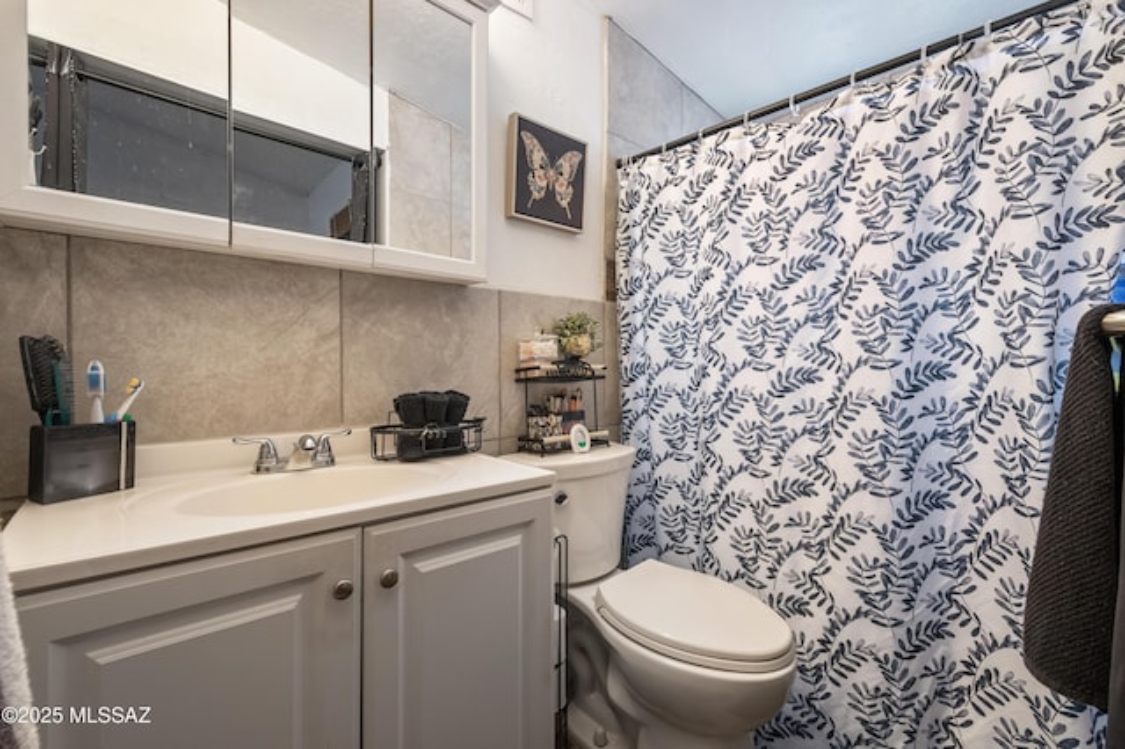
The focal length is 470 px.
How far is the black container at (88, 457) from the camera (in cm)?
80.2
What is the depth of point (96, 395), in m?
0.842
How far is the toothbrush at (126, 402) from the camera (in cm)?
87.7
